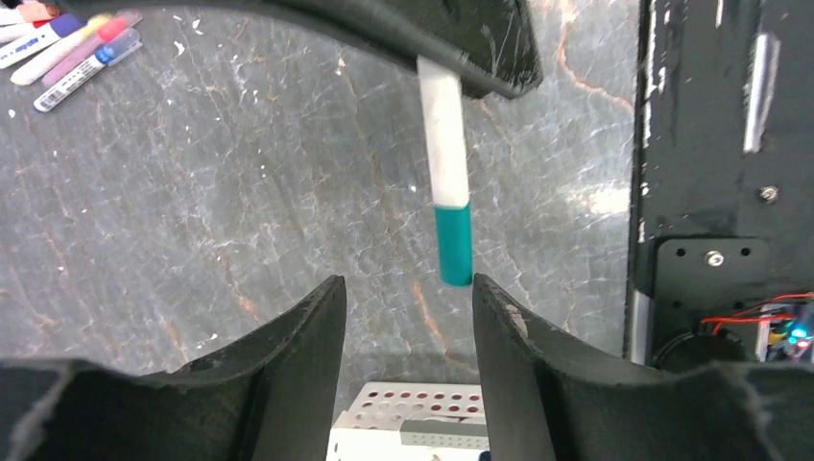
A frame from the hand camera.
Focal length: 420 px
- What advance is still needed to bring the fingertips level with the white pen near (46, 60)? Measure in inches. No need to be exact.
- 11 inches
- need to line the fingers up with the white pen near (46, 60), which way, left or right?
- left
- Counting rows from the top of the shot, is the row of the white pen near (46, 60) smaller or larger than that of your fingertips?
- smaller
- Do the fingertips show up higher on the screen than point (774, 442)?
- yes
